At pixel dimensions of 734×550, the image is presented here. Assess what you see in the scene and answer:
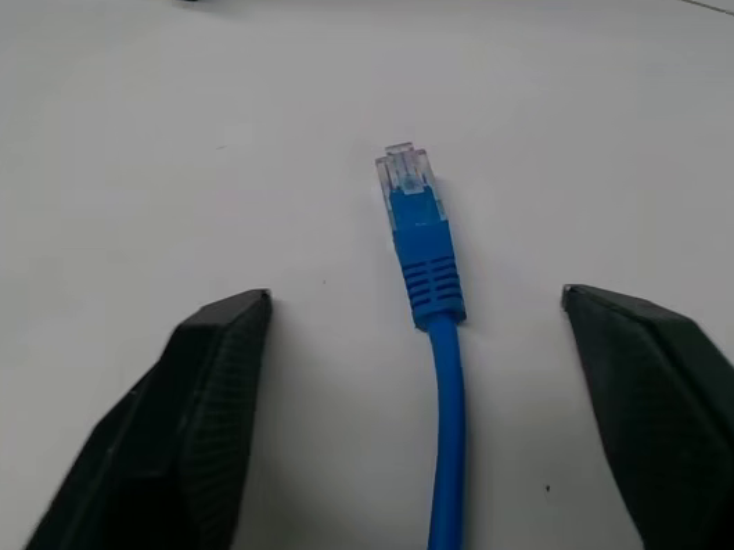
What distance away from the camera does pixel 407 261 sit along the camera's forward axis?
10.8 centimetres

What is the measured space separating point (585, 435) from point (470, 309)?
0.099ft

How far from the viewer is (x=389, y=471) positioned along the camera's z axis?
0.09 meters

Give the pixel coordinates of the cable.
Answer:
(436, 338)

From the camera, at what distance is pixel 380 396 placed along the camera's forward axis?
0.10m

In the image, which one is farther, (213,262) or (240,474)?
(213,262)

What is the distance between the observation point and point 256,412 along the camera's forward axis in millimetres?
96

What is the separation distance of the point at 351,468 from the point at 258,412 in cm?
1.9

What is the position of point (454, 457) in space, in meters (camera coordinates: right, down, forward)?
(0.014, 0.029, 0.089)

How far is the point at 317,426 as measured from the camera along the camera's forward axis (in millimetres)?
95

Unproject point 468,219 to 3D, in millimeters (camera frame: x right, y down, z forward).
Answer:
(22, -12, 120)

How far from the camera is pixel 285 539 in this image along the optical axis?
85 mm

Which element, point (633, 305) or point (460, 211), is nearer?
point (633, 305)

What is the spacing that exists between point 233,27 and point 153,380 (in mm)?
130

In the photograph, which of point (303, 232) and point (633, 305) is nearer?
point (633, 305)

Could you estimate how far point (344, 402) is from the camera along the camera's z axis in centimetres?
9.7

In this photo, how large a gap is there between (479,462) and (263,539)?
0.04 meters

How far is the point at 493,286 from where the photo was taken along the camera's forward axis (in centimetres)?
11.1
